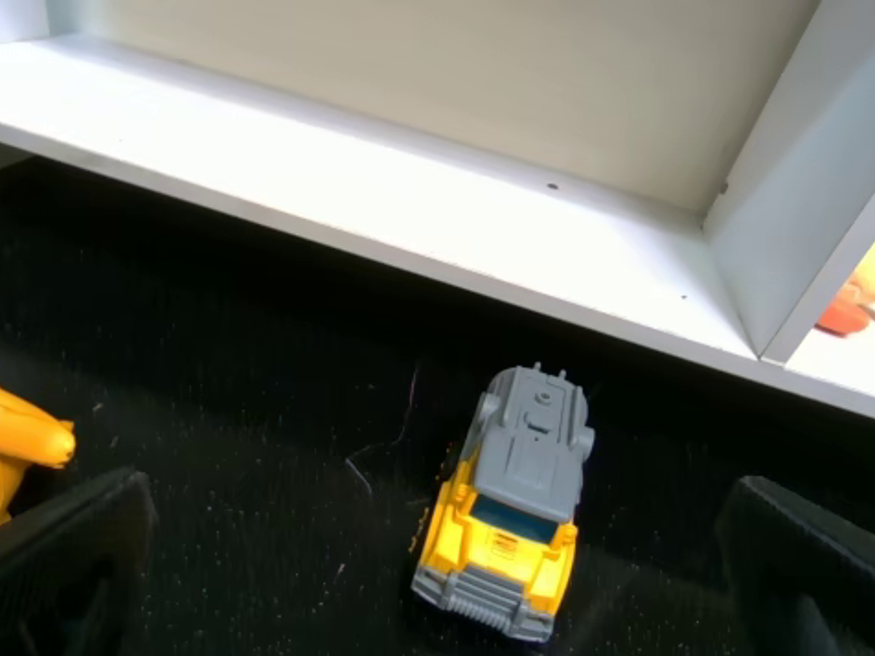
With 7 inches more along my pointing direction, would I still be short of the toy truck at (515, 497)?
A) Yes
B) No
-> B
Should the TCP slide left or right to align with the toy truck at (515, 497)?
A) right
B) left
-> A
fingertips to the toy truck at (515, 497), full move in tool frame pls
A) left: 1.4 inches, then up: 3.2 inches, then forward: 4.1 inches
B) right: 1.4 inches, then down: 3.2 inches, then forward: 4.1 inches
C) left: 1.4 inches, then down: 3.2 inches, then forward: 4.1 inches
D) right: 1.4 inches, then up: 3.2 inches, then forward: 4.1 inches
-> B
